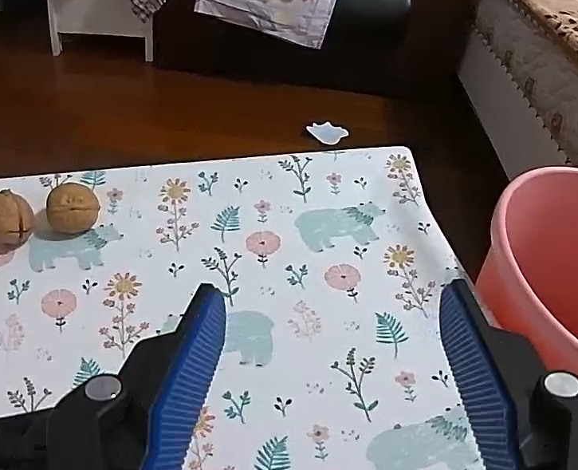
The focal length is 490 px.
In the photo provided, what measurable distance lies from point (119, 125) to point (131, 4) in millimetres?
419

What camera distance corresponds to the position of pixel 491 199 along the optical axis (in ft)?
3.80

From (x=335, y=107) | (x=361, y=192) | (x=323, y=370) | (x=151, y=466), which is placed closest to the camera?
(x=151, y=466)

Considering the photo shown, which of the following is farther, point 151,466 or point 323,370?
point 323,370

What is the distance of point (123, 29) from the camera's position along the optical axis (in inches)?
55.64

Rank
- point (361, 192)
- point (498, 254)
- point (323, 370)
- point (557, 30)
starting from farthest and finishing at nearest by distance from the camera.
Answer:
point (557, 30) → point (361, 192) → point (498, 254) → point (323, 370)

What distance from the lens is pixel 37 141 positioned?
3.834ft

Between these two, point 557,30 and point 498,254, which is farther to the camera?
point 557,30

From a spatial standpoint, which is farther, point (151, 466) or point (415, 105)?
point (415, 105)

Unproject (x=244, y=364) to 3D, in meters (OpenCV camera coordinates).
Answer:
(-0.025, 0.072, 0.266)

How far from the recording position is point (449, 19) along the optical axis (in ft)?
4.08

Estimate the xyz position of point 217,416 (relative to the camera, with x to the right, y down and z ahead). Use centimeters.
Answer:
(-3.8, 9.4, 24.2)

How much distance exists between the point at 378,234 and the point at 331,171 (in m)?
0.07

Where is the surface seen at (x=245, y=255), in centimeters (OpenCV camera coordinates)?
(-2.8, 1.4, 32.0)

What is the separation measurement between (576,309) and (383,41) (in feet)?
3.54

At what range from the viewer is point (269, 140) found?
49.09 inches

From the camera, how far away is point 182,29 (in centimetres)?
133.7

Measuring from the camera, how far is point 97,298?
0.28 m

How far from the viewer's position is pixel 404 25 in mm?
1256

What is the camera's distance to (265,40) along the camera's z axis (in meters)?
1.33

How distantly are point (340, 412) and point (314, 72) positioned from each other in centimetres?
127.0

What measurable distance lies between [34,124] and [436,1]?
1.18 m
